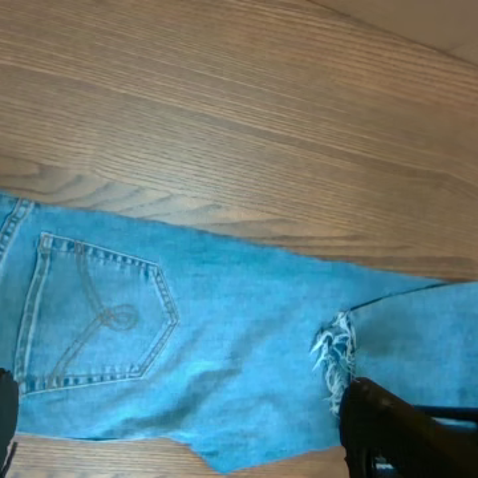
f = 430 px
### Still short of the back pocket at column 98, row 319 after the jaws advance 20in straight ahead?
No.

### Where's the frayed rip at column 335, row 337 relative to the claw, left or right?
Right.

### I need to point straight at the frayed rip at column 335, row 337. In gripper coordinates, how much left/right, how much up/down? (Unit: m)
Right by 0.176m, then down by 0.247m.

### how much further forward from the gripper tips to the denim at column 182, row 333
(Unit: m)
0.286m.

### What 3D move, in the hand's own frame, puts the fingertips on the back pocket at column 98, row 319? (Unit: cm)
Left by 8.1cm, then down by 18.3cm, then forward by 27.3cm.

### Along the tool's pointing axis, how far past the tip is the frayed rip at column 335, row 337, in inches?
12.8in.

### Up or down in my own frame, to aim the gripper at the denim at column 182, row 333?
Down.

